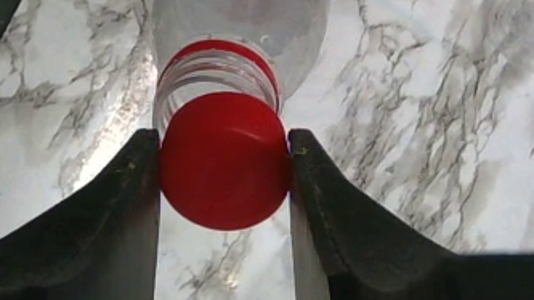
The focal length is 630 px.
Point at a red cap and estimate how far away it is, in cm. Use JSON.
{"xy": [225, 161], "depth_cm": 14.3}
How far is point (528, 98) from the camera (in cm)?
47.0
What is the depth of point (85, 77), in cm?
38.9
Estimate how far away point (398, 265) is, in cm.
7.2
